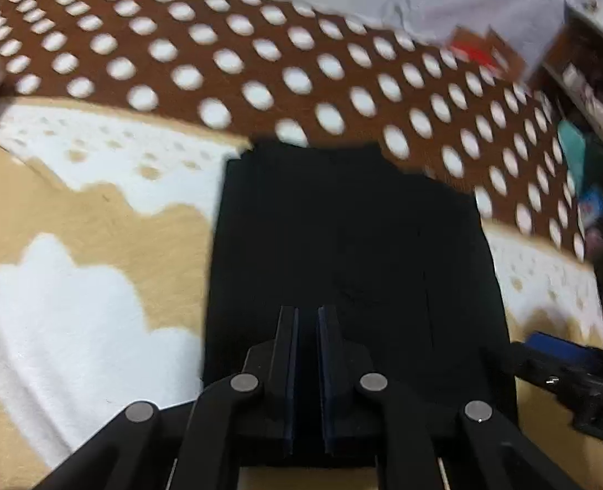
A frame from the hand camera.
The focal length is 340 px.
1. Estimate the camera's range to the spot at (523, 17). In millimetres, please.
The depth is 742 mm.
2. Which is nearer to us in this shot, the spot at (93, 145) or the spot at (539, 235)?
That's the spot at (93, 145).
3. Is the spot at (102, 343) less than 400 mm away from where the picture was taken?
yes
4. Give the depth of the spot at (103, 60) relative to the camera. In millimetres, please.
It's 247 mm away.
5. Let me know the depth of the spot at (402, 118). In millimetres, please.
Around 305 mm.
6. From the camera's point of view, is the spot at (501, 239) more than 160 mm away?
yes
